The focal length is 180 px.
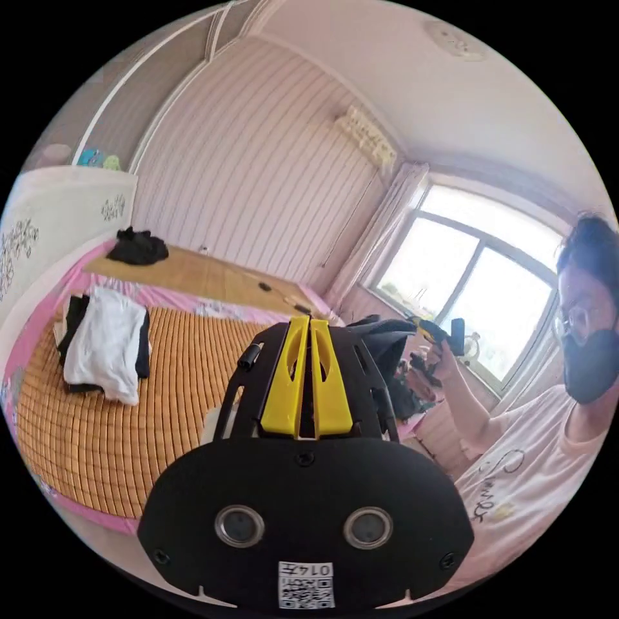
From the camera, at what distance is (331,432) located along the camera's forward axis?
2.33 inches

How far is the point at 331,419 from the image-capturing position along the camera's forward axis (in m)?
0.062

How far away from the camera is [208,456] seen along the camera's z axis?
0.139 ft

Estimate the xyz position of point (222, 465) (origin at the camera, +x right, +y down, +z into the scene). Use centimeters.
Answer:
(-2.8, 4.7, 4.1)

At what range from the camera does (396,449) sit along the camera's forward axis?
4.6 cm

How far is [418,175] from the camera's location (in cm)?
156.7

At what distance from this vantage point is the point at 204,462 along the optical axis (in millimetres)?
40

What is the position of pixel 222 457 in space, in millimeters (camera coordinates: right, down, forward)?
(-29, 45, 43)

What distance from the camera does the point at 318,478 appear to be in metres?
0.040

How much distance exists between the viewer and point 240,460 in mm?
44

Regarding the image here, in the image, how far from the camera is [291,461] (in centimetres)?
4.5

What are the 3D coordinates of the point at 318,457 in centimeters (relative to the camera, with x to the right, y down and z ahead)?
(0.2, 4.3, 4.6)
